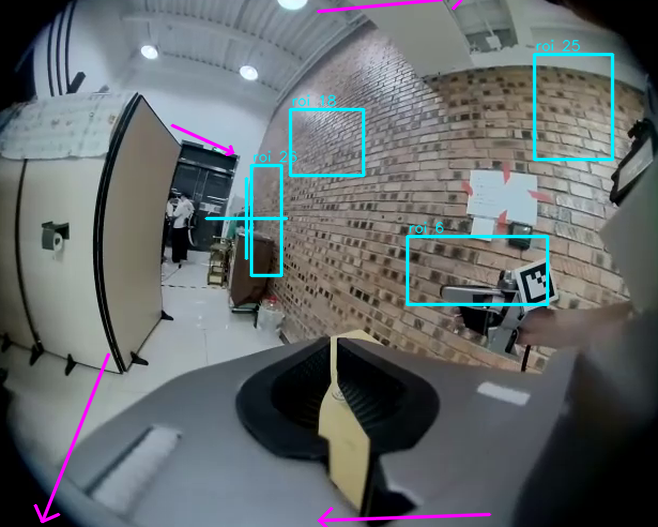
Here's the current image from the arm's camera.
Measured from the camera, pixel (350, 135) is 3.8 feet away.
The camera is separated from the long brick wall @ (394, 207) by 2.8 feet.
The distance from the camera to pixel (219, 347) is 4.2 feet.
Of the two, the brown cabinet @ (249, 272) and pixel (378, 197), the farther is the brown cabinet @ (249, 272).
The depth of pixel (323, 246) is 4.3 feet.
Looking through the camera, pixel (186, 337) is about 4.0 feet away.
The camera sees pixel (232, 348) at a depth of 4.4 feet.
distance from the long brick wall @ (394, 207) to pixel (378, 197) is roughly 0.5 feet
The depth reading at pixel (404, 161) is 2.6 feet.
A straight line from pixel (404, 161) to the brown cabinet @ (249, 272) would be 6.0 feet long.
